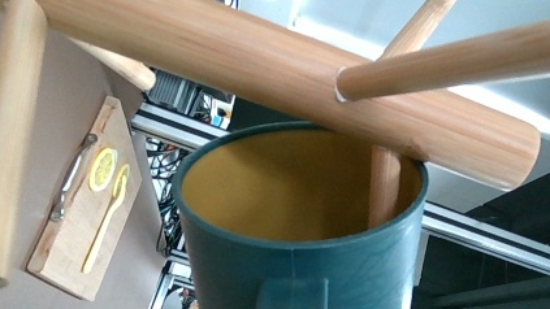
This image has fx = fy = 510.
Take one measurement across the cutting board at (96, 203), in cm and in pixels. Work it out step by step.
Real size ≈ 24.3 cm
Endpoints: (58, 286), (129, 134)
Size in pixels = √((129 - 58)² + (286 - 134)²) = 168 px
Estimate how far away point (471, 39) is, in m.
0.101
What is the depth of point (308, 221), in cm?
19.9
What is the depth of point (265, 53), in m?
0.142
